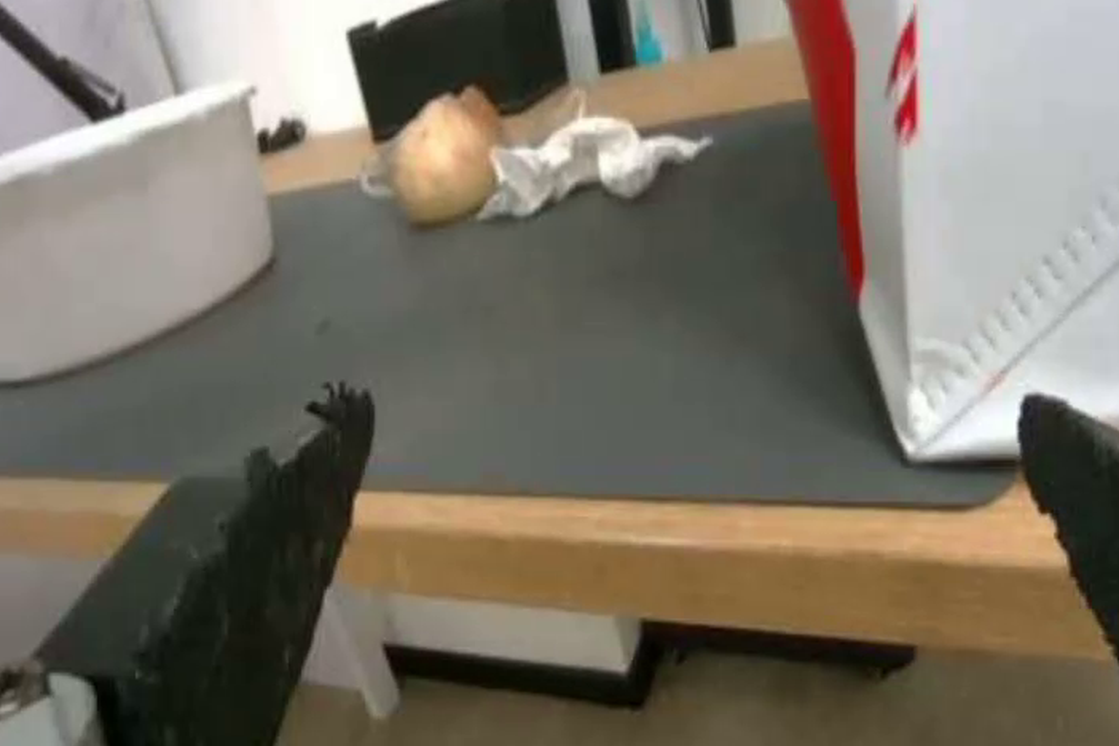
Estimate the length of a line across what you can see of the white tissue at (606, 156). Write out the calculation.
Real size: about 14.7 cm
Opposite edges: (496, 176), (710, 139)
Size in the image = sqrt((710 - 496)^2 + (176 - 139)^2) = 217 px
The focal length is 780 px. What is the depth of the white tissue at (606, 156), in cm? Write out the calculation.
Distance from the camera = focal length * real size / size in the image = 780 * 14.7 / 217 = 52.8 cm
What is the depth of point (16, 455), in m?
0.403
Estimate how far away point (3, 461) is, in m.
0.401
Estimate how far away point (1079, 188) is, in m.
0.176
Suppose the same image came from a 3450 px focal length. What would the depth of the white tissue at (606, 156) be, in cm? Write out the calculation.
Distance from the camera = focal length * real size / size in the image = 3450 * 14.7 / 217 = 233.7 cm
